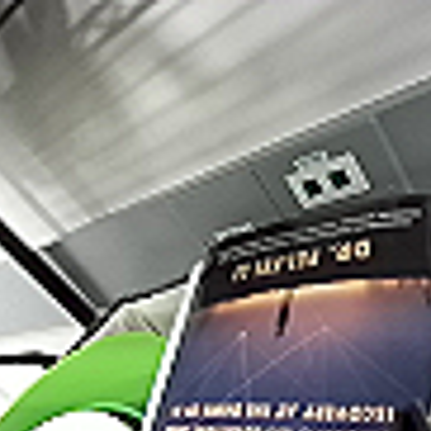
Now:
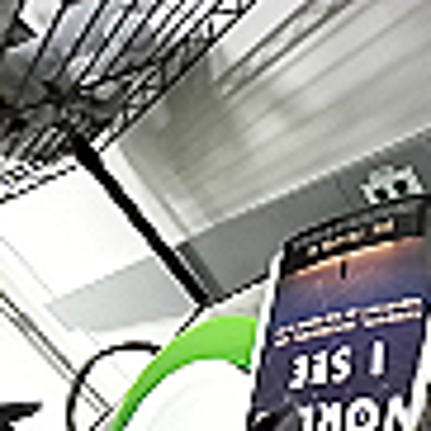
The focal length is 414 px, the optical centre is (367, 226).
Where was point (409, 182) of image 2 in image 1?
[349, 172]
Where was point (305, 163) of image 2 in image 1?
[210, 143]
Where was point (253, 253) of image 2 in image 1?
[149, 256]
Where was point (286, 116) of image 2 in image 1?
[180, 77]
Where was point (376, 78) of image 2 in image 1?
[302, 28]
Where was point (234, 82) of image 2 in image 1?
[102, 27]
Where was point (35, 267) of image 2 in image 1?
out of view
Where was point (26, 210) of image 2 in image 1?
out of view
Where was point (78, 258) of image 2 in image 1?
out of view
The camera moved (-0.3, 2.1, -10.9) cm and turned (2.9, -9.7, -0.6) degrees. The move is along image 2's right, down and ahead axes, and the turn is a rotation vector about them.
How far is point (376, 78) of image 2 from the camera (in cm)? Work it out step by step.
Match in image 1: (302, 28)
Lens distortion: small
Corrected for the turn = (302, 28) rotated by (-2.9, 9.7, 0.6) degrees = (375, 55)
Disparity in y = 55 − 78 = -23 px
Pixels from centre = 55 − 226 = -171 px
Depth = (focal length × move down − pixels from centre × move ahead) ÷ disparity = (414 × 2.1 − (-171) × (-10.9)) ÷ (-23) = (869.4 − 1863.9) ÷ (-23) = -994.5 ÷ (-23) = 43.2 cm
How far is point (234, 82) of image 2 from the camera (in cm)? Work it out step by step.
Match in image 1: (102, 27)
Lens distortion: small
Corrected for the turn = (102, 27) rotated by (-2.9, 9.7, 0.6) degrees = (198, 65)
Disparity in x = 198 − 234 = -36 px
Pixels from centre = 198 − 367 = -169 px
Depth = (focal length × move right − pixels from centre × move ahead) ÷ disparity = (414 × (-0.3) − (-169) × (-10.9)) ÷ (-36) = (-124.2 − 1842.1) ÷ (-36) = -1966.3 ÷ (-36) = 54.6 cm
